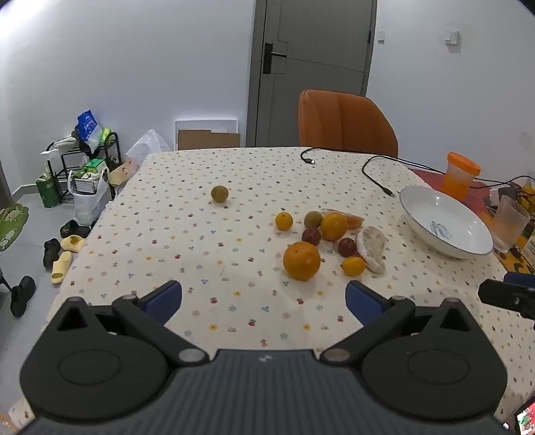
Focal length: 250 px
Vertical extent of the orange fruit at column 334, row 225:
1.3 inches
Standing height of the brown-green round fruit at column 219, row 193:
0.8 inches
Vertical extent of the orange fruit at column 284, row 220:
0.8 inches
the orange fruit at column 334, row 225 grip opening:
1.5 inches
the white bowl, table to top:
1.5 inches
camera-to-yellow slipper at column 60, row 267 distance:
41.3 inches
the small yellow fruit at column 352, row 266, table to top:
0.8 inches
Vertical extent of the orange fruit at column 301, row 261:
1.4 inches
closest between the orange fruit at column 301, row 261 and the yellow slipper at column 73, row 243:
The orange fruit
